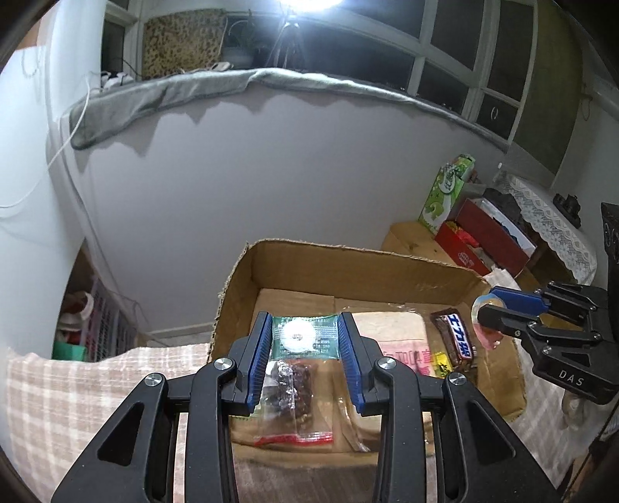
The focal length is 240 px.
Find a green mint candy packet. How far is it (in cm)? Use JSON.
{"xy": [297, 337], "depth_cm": 12.0}
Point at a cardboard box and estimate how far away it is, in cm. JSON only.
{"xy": [454, 247], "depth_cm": 70.4}
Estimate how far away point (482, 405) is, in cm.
4.9
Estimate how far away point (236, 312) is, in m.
0.18
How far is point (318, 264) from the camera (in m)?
0.22
